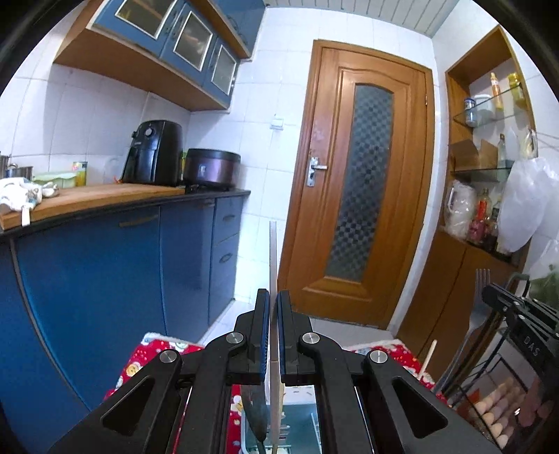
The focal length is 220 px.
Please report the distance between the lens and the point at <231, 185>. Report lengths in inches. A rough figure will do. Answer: 44 inches
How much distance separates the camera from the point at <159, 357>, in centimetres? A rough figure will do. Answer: 6 centimetres
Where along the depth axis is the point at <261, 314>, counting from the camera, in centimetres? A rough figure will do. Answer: 10 centimetres
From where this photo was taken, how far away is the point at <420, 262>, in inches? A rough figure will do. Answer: 46 inches
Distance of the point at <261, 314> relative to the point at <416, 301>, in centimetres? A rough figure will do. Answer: 136 centimetres
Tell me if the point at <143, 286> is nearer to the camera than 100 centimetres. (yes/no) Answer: Yes
